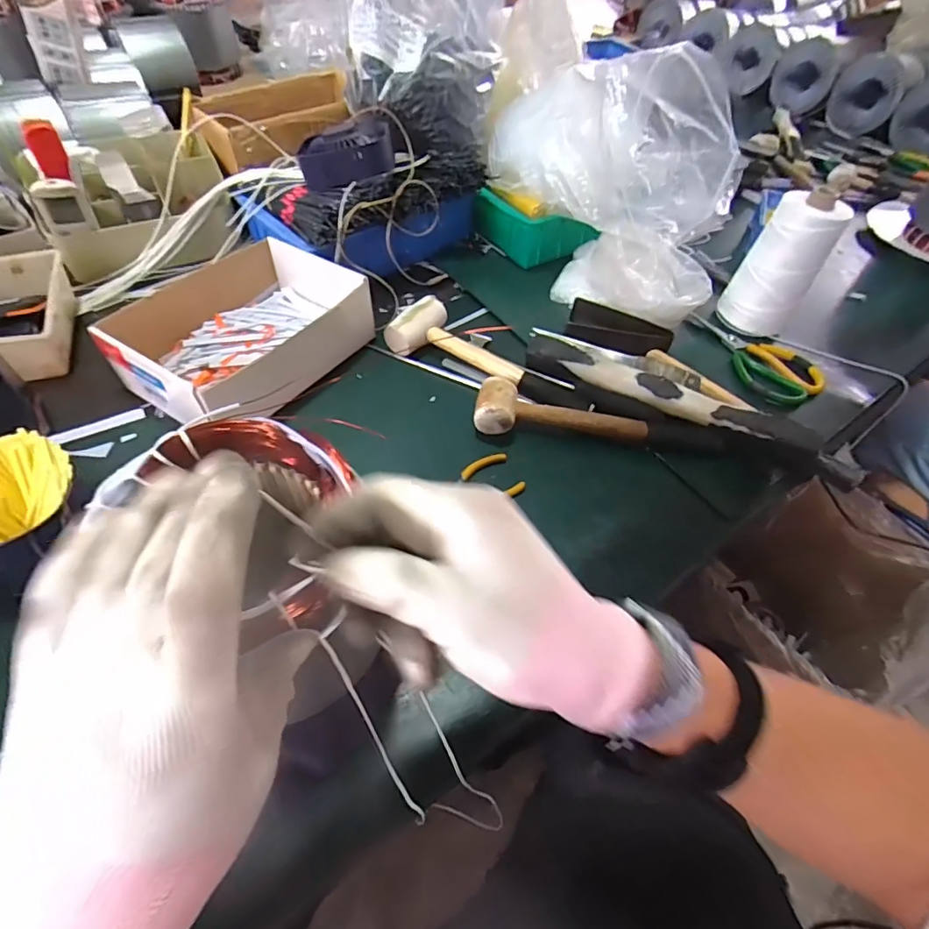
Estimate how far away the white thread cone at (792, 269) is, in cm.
62.6
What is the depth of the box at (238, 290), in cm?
56.5
